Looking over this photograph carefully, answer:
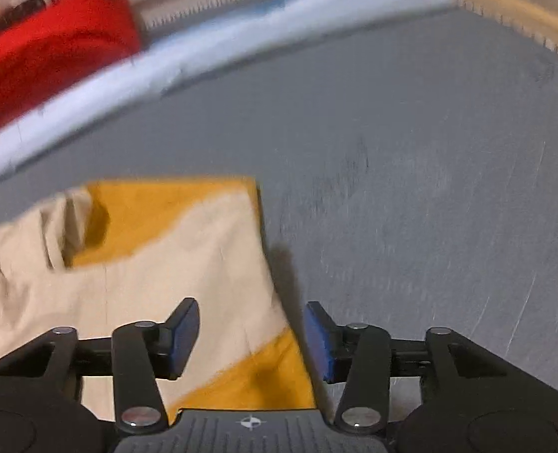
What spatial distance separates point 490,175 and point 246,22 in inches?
25.74

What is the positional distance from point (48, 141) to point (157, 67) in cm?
26.7

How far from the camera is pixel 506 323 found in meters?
0.216

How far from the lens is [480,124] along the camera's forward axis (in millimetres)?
370

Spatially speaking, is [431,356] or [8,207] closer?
[431,356]

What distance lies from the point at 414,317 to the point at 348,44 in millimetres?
539

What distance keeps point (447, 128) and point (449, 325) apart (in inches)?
9.52

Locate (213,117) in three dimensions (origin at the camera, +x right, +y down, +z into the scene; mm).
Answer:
(-94, -158, 515)

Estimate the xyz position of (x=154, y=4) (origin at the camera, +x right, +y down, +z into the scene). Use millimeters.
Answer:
(-407, -749, 1034)

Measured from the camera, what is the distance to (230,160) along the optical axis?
16.67 inches

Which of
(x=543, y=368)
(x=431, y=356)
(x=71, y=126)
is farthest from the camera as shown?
(x=71, y=126)

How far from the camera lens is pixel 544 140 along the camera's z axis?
1.070 ft

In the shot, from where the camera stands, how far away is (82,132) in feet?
2.047

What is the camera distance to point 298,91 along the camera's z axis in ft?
1.682

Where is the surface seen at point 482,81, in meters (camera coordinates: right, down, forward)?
(0.289, -0.200, 0.434)

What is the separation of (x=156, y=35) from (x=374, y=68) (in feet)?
2.494

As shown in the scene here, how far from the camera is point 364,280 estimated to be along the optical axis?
0.272 metres

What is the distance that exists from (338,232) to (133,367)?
25.5cm

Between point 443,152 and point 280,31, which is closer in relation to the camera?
point 443,152

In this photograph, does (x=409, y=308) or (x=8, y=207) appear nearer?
(x=409, y=308)

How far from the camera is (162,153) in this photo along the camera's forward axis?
477 mm

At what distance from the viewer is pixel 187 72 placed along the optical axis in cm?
62.7

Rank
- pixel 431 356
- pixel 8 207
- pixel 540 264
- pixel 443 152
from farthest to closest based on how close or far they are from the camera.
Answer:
1. pixel 8 207
2. pixel 443 152
3. pixel 540 264
4. pixel 431 356
